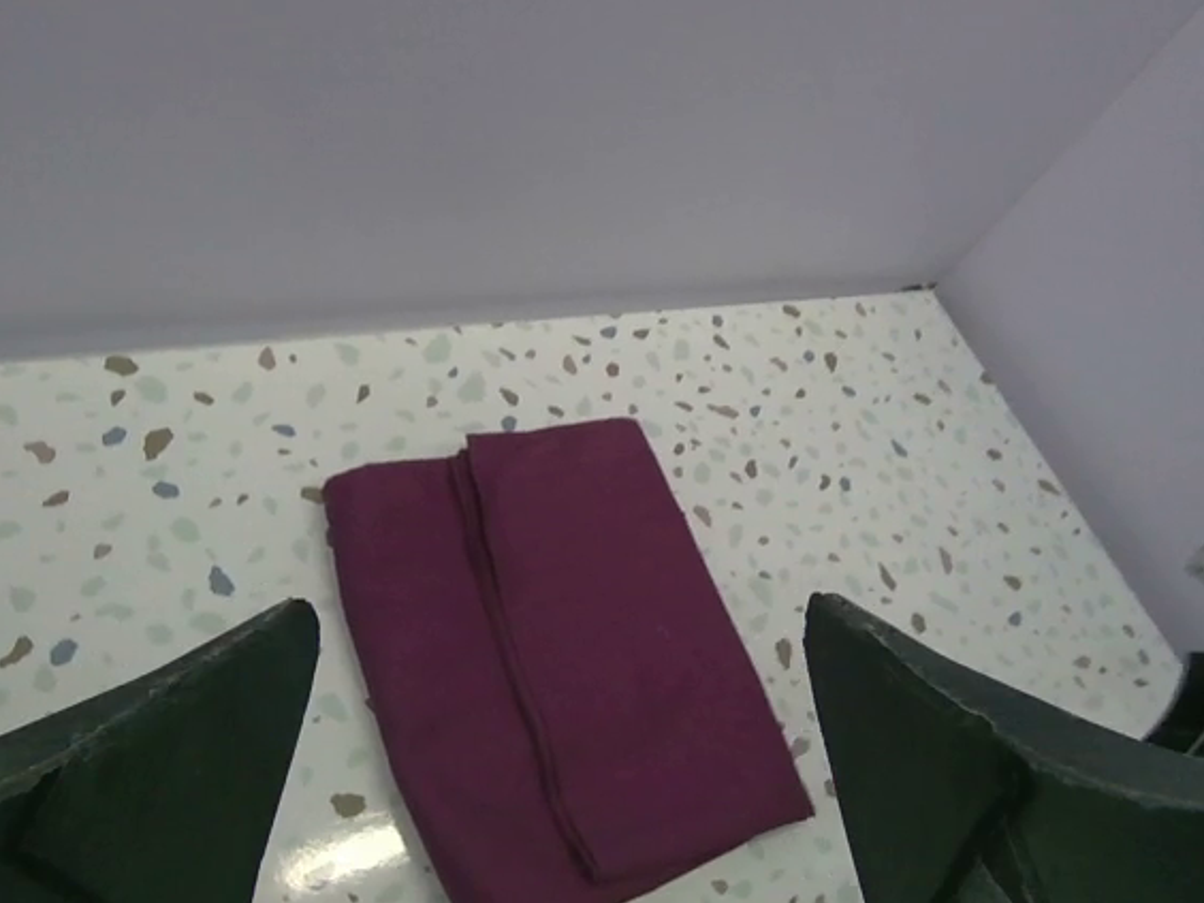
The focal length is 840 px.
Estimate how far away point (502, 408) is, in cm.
65.9
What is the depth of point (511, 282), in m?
0.688
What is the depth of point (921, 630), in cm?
69.1
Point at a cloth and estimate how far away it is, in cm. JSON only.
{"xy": [585, 746], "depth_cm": 51.6}
